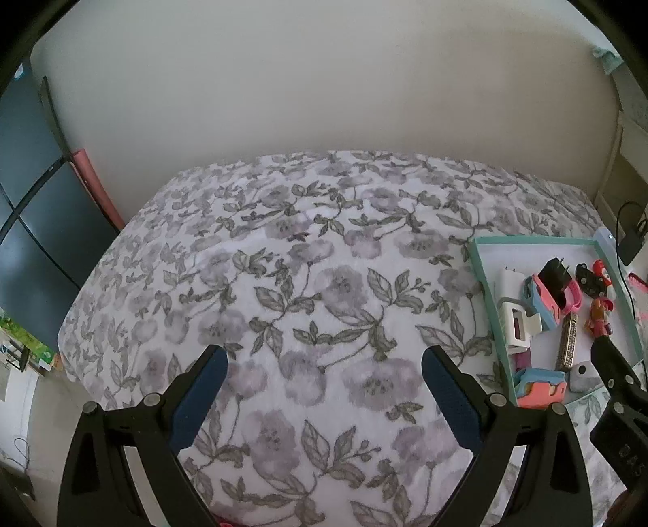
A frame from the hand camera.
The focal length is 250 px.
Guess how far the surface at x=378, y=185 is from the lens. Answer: Somewhere near 42.2 centimetres.
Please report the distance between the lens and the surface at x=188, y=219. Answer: About 48.4 centimetres.
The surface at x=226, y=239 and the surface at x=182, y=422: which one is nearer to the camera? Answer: the surface at x=182, y=422
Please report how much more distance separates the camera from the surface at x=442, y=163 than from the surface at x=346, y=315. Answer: by 16.1 centimetres
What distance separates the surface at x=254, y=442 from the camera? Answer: Approximately 20.6 centimetres.
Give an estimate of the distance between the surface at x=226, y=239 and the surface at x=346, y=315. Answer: Straight line: 25.3 centimetres.
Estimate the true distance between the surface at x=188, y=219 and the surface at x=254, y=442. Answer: Looks like 46.7 centimetres.
